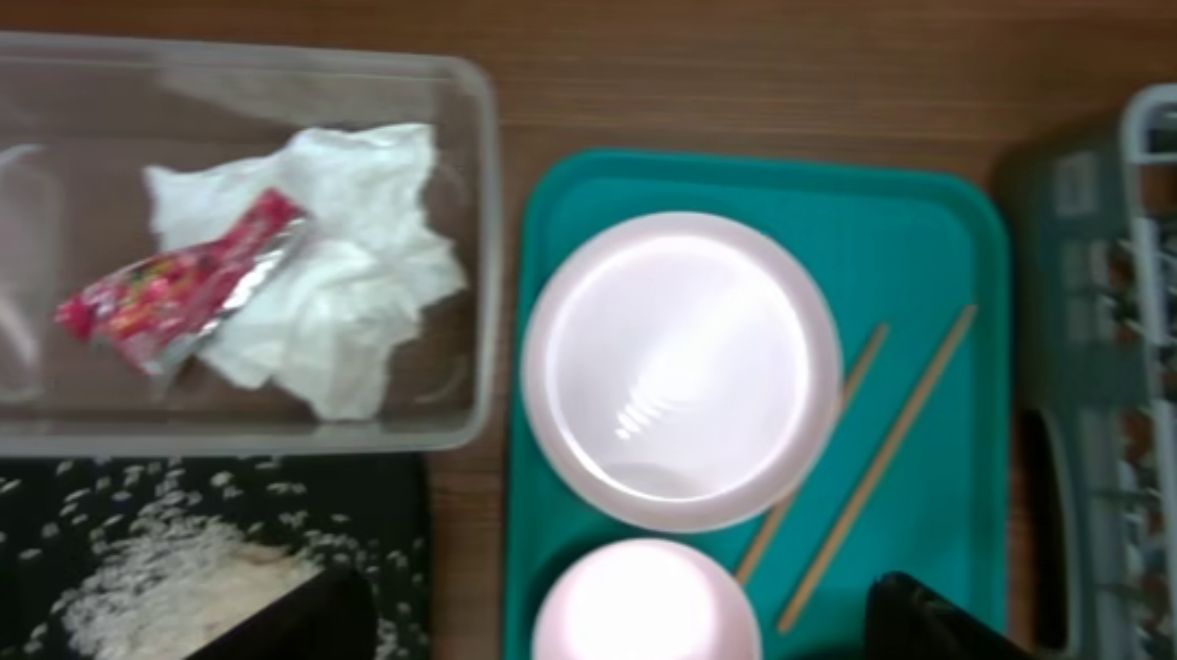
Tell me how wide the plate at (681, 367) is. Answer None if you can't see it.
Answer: 19.2 cm
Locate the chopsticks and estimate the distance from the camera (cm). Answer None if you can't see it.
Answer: (877, 465), 44.1 cm
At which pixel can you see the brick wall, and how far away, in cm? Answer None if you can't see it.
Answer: None
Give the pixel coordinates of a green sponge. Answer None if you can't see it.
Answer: None
